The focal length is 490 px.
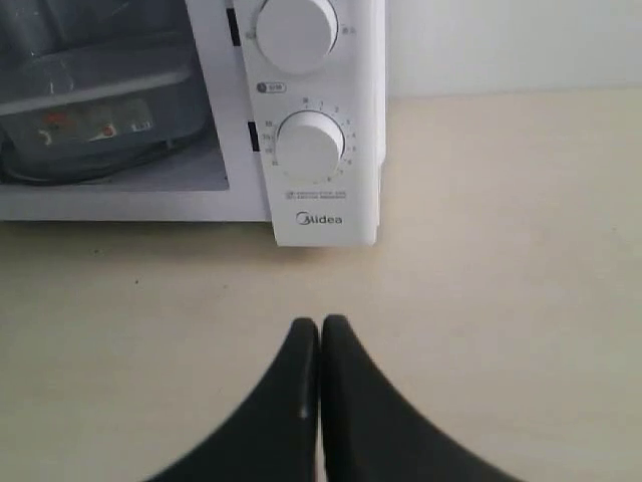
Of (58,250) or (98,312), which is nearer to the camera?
(98,312)

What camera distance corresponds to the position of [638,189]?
439mm

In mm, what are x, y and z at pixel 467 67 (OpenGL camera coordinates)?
(181, 186, -606)

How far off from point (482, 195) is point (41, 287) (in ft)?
1.27

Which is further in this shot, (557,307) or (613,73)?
(613,73)

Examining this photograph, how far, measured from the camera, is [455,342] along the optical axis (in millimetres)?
324

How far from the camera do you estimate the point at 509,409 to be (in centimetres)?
28.4

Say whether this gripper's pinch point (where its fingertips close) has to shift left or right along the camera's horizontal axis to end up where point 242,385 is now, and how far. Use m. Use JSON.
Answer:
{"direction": "left", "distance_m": 0.048}

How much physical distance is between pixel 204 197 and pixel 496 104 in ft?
1.26

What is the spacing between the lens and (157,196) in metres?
0.42

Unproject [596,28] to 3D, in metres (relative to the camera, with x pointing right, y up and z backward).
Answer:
(0.312, 0.215, -0.561)

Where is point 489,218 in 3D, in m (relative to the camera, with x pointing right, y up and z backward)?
(0.146, 0.002, -0.426)

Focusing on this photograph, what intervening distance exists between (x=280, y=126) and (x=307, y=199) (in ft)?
0.19

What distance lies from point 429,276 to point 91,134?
1.039ft

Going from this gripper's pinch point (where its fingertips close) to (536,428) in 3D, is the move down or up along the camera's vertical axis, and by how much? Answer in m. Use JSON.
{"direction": "down", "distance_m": 0.082}

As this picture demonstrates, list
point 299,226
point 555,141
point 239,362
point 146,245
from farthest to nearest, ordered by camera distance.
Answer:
1. point 555,141
2. point 146,245
3. point 299,226
4. point 239,362

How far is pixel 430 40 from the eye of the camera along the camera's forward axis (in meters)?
0.59

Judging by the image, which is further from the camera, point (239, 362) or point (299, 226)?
point (299, 226)

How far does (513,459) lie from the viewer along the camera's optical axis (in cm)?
26.1

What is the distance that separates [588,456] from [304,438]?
252 millimetres

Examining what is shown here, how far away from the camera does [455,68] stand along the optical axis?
609 millimetres

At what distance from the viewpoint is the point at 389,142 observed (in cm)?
55.6

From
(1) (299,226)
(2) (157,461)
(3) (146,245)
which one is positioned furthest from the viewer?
(3) (146,245)

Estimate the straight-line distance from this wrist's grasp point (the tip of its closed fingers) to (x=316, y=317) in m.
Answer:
0.24

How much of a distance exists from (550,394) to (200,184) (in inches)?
11.85

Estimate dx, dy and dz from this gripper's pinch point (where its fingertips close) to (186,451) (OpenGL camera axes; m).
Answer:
(-0.075, -0.099, -0.162)

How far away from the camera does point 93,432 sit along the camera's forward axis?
0.976ft
